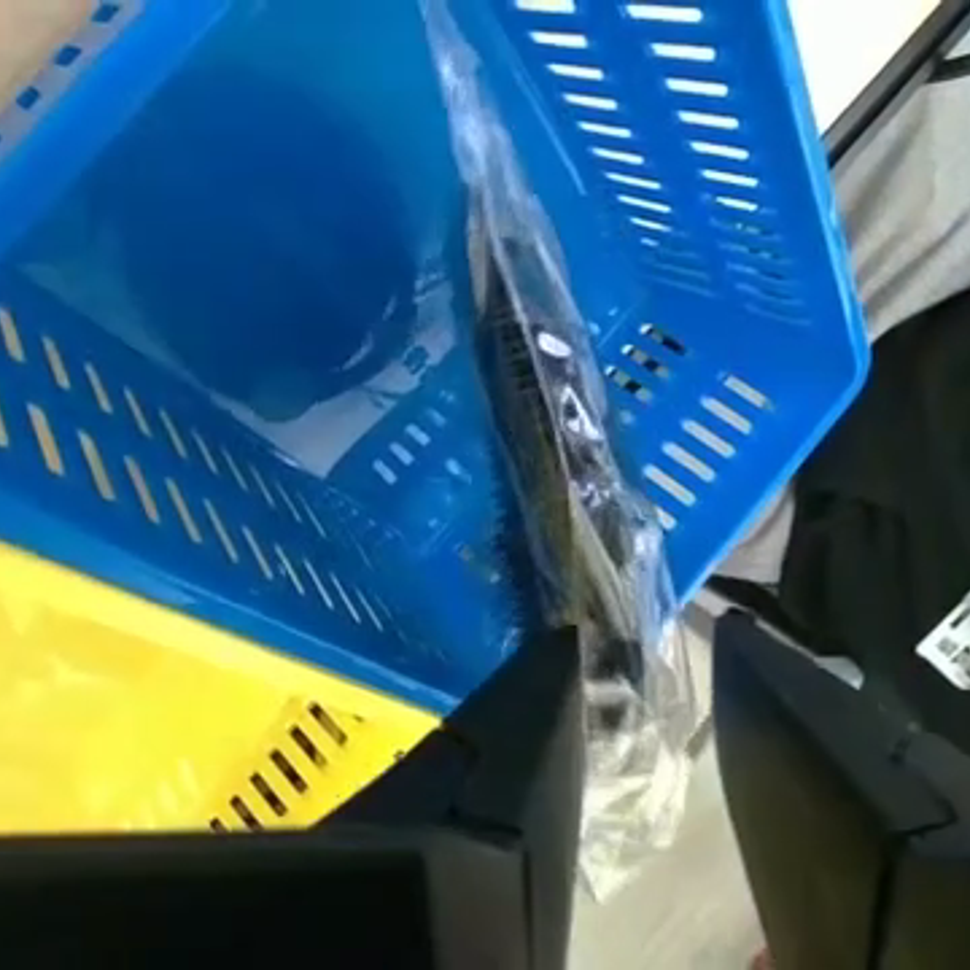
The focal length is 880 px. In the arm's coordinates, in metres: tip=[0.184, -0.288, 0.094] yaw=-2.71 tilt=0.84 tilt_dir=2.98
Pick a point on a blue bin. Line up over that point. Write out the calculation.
Blue bin: pixel (144, 375)
Spot straight below the gripper: (267, 334)
Gap right in the picture ≈ -0.024 m
Gap up in the picture ≈ 0.007 m, ignoring height (the point only appears below the landing spot because of the viewpoint)
Picture right, in the arm's axes = (cos(yaw), sin(yaw)) = (cos(-2.71), sin(-2.71)) = (-0.908, -0.418)
Picture up, in the arm's axes = (-sin(yaw), cos(yaw)) = (0.418, -0.908)
Move = gap right · picture right + gap up · picture up = -0.024 · (-0.908, -0.418) + 0.007 · (0.418, -0.908) = (0.025, 0.004) m
Target = tip + move = (0.184, -0.288) + (0.025, 0.004) = (0.209, -0.284) m
Distance to move = √(0.025² + 0.004²) = 0.025 m
Lined up already (within 0.02 m)? 0.025 ≥ 0.02, so no
